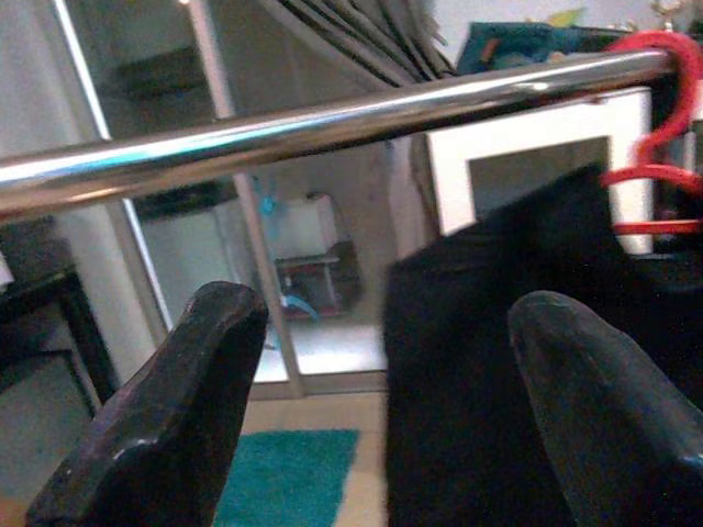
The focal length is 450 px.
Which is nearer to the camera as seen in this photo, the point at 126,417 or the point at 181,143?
the point at 126,417

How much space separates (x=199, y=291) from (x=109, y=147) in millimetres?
81

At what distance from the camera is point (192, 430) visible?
6.3cm

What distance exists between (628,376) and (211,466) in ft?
0.214

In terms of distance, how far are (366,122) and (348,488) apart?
0.959 m

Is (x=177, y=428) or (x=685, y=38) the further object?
(x=685, y=38)

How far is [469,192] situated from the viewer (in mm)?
820

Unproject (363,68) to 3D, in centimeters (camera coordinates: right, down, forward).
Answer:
(1.8, -43.7, 98.5)

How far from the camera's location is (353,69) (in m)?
0.990

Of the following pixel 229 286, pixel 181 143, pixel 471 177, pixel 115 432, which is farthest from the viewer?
pixel 471 177

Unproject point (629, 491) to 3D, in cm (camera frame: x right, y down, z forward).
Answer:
(3.8, 3.1, 6.2)

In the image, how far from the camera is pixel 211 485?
7.1 centimetres

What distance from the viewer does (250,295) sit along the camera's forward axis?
9.5cm

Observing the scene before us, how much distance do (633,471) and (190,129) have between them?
0.150m

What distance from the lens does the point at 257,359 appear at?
0.097m

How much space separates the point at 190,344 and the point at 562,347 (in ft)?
0.208

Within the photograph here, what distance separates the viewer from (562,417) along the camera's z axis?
0.260ft

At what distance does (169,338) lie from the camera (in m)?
0.077

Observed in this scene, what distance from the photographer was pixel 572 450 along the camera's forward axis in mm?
77

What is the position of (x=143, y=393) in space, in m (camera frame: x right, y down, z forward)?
(-0.029, 0.018, 0.062)

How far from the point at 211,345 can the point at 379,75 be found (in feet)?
3.306

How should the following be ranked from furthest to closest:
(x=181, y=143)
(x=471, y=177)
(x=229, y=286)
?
(x=471, y=177) → (x=181, y=143) → (x=229, y=286)
